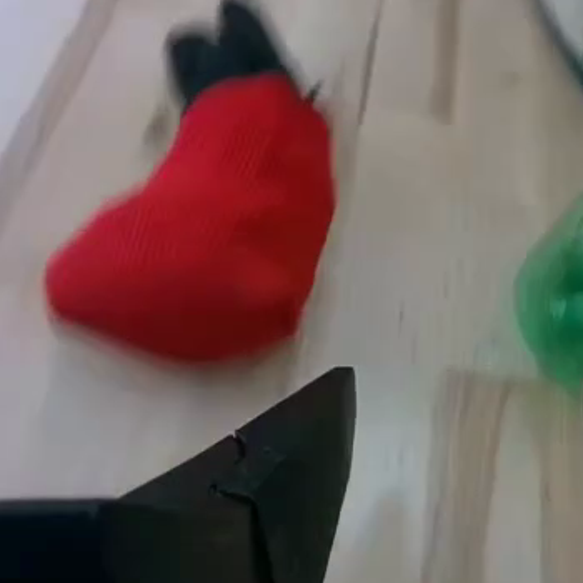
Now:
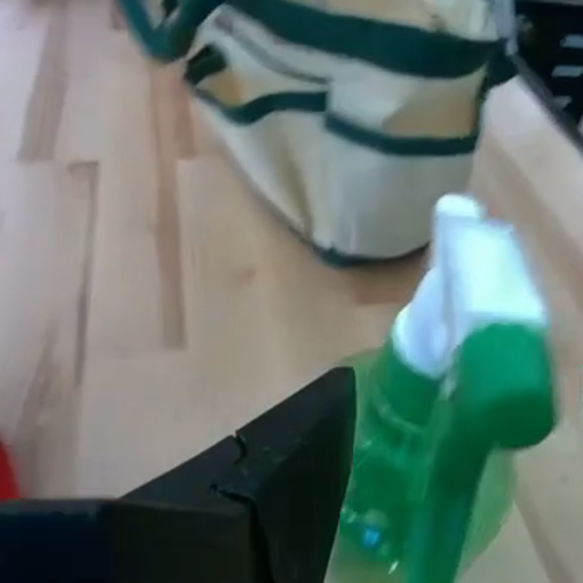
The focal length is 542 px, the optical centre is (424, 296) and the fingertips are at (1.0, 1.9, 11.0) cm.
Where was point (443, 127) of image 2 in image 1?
out of view
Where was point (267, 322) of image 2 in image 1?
[525, 128]
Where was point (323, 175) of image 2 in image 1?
out of view
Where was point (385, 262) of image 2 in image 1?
out of view
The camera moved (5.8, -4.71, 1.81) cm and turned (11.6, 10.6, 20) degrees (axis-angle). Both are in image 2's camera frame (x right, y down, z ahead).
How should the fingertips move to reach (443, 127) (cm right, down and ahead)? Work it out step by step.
In image 1: out of view, so can't triangulate
Depth ≈ 23.4 cm
Right of the camera = (x - centre x) · depth / focal length = (443 - 424) · 23.4 / 542 = 0.8 cm
Down from the camera = (y - centre y) · depth / focal length = (127 - 296) · 23.4 / 542 = -7.3 cm
Offset = (right, down, depth) - fingertips = (0.8, -7.3, 23.4) - (1.0, 1.9, 11.0) = (-0.2, -9.2, 12.4) cm
Between the fingers? no
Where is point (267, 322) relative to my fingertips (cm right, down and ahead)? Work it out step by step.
In image 1: (525, 128)
Lens distortion: small
Corrected for the turn = (525, 128) rotated by (-11.6, -10.6, -20) degrees = (382, 236)
Disparity in x = 382 - 267 = 115 px
Pixels from centre = 382 - 424 = -42 px
Depth = (focal length · move right - pixels from centre · move ahead) / disparity = (542 · 5.8 - (-42) · 1.81) / 115 = (3143.6 - (-76.02)) / 115 = 3219.62 / 115 = 28.0 cm
Right of the camera = (x - centre x) · depth / focal length = (267 - 424) · 28.0 / 542 = -8.1 cm
Down from the camera = (y - centre y) · depth / focal length = (322 - 296) · 28.0 / 542 = 1.3 cm
Offset = (right, down, depth) - fingertips = (-8.1, 1.3, 28.0) - (1.0, 1.9, 11.0) = (-9.1, -0.6, 17.0) cm
Between the fingers? no
